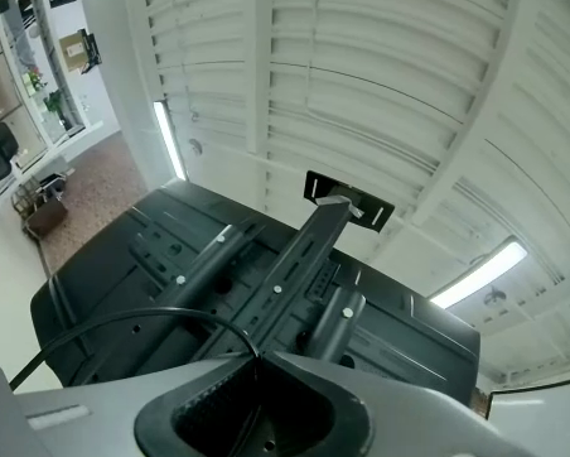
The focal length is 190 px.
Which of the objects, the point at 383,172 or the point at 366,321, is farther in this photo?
the point at 383,172

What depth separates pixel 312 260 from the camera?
1.113ft

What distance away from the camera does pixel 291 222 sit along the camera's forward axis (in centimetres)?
242.7

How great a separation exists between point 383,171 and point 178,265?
1610mm

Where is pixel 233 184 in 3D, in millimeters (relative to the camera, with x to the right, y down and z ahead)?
(-592, -526, 2208)

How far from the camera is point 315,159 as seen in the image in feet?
5.662

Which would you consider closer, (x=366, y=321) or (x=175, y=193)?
(x=366, y=321)

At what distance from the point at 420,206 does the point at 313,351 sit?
1480 millimetres

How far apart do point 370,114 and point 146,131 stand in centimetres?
298.2

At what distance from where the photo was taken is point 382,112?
1.210 meters

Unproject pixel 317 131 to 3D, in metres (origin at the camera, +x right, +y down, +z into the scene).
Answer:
(0.276, -0.801, 1.547)

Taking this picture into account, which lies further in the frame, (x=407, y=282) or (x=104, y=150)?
(x=104, y=150)

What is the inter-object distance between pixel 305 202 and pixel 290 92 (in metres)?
1.073

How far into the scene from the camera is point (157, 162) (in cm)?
281.5

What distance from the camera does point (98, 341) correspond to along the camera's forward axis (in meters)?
0.242

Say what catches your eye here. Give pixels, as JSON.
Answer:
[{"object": "thin black cable", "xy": [104, 320]}]

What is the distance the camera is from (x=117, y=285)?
341mm

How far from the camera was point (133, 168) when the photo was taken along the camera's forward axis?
3723 mm
